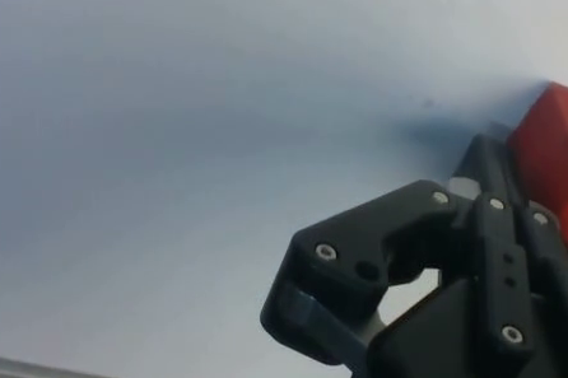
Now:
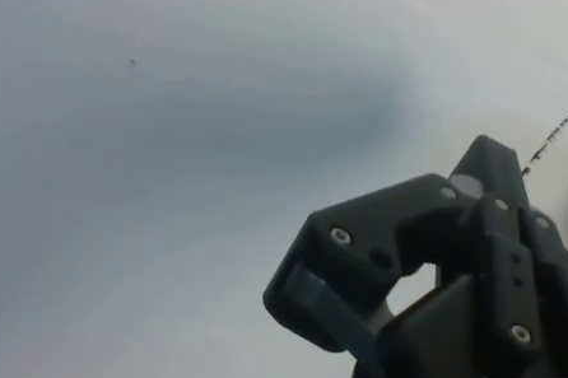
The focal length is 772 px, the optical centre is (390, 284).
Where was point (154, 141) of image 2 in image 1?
[411, 150]
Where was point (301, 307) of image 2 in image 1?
moved
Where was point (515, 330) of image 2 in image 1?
moved
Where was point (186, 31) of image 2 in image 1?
[478, 50]
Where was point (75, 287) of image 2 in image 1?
hidden
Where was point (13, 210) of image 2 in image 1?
[264, 202]
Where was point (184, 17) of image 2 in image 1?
[481, 37]
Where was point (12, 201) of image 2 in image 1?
[265, 194]
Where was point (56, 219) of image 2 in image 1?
[299, 214]
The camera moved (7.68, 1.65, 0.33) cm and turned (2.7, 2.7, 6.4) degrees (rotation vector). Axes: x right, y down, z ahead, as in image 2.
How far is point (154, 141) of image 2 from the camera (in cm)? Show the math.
Match in image 1: (411, 150)
Lens distortion: small
Corrected for the turn = (411, 150) rotated by (-2.7, -2.7, -6.4) degrees = (362, 188)
Parallax in x = 362 - 154 = 208 px
Pixels from centre = 362 - 390 = -28 px
Depth = (focal length * move right - pixels from centre * move ahead) / parallax = (772 * 7.68 - (-28) * 0.33) / 208 = (5928.96 - (-9.24)) / 208 = 5938.2 / 208 = 28.5 cm
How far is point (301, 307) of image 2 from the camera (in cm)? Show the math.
Match in image 1: it moved, so can't triangulate
Depth ~ 15.4 cm
